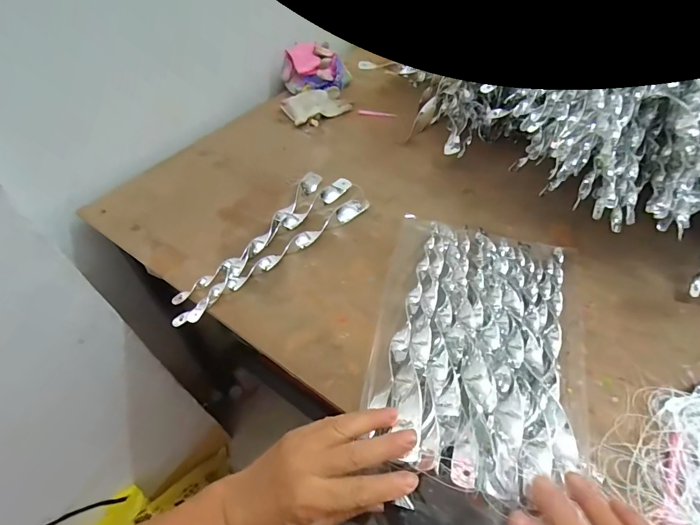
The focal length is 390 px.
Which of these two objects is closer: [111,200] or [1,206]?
[1,206]

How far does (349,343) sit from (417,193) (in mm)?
286

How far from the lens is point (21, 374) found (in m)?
0.517

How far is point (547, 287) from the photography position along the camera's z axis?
1.455 feet

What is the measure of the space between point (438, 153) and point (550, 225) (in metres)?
0.219

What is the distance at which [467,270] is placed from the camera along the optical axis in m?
0.447

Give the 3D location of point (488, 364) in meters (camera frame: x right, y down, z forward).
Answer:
(0.125, 0.092, 0.350)

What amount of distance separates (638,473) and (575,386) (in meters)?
0.078

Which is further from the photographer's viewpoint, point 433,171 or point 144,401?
point 144,401

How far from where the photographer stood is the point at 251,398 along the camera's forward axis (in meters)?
1.167

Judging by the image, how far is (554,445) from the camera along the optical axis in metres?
0.312

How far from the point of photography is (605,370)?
1.263 ft

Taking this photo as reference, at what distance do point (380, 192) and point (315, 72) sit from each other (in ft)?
1.186

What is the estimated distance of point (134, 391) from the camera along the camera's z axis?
0.718 metres

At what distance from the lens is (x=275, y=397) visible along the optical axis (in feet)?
3.949

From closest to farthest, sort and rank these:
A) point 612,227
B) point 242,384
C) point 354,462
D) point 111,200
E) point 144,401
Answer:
point 354,462
point 612,227
point 111,200
point 144,401
point 242,384

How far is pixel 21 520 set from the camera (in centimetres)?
60.0

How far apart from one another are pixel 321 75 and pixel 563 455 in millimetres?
762

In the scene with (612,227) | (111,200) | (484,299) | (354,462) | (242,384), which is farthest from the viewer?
(242,384)

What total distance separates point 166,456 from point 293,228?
0.655 m

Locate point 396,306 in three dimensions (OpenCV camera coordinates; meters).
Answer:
(0.051, 0.048, 0.424)

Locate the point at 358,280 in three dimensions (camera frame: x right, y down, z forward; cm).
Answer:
(1.1, 2.2, 46.6)

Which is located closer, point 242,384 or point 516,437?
point 516,437
